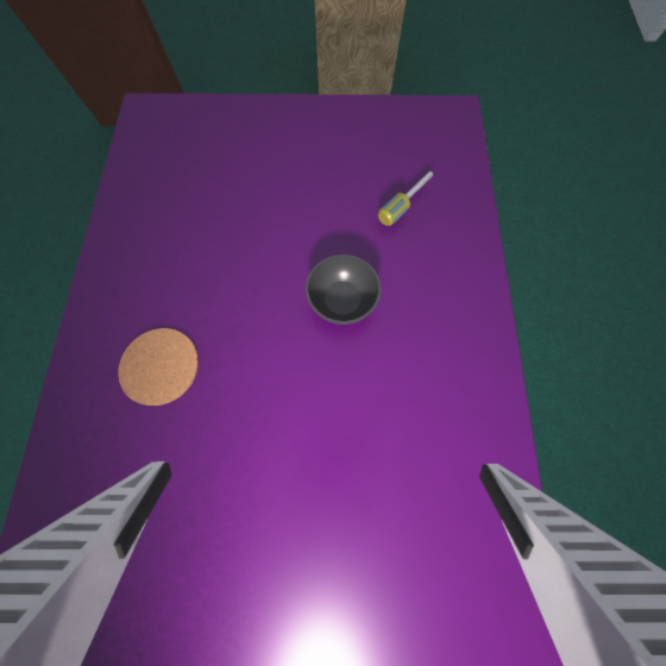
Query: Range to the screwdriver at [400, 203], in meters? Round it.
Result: 0.39 meters
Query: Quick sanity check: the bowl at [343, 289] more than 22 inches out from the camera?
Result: No
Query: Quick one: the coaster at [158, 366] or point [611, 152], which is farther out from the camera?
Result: Point [611, 152]
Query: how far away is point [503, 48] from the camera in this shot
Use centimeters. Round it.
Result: 175 centimeters
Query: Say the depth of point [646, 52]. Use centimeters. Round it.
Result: 174 centimeters
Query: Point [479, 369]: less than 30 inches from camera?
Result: Yes
